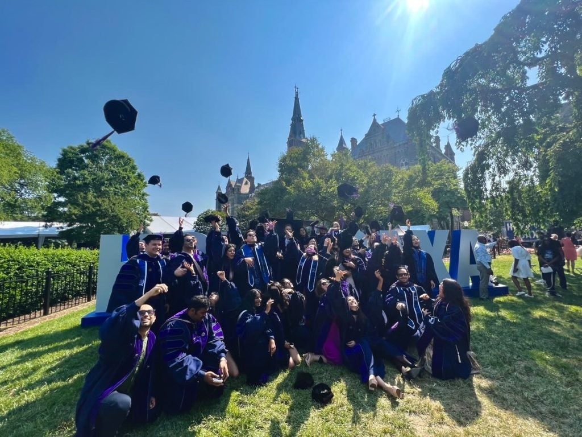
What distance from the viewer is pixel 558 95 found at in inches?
363

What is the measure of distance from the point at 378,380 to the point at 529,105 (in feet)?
37.7

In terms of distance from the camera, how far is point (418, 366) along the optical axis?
3.94 m

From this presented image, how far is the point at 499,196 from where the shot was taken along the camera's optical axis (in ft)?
37.8

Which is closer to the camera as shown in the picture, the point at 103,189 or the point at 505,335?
the point at 505,335

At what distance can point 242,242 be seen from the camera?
20.6 feet

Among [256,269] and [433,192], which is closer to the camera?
[256,269]

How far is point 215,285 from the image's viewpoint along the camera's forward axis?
4.98 metres

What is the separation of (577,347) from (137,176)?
37.2 m

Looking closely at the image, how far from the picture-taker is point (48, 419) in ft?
9.78

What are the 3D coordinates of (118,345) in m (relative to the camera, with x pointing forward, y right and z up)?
(2.59, -1.67, -1.23)

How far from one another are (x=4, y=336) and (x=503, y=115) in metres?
16.3

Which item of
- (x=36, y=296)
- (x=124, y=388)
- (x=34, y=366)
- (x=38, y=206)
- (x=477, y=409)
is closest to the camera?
(x=124, y=388)

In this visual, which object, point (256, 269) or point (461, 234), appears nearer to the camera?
point (256, 269)

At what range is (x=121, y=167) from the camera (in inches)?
1193

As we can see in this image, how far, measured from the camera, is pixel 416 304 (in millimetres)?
4637

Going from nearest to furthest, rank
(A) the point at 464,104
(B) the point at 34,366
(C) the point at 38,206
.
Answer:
1. (B) the point at 34,366
2. (A) the point at 464,104
3. (C) the point at 38,206

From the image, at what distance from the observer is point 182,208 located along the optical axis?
24.2 feet

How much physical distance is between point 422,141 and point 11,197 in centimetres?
3253

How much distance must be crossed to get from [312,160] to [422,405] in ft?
83.4

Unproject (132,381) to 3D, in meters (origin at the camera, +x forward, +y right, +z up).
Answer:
(2.71, -1.62, -1.66)

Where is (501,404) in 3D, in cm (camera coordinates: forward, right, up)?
(320, 252, -223)

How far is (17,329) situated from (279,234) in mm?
6823
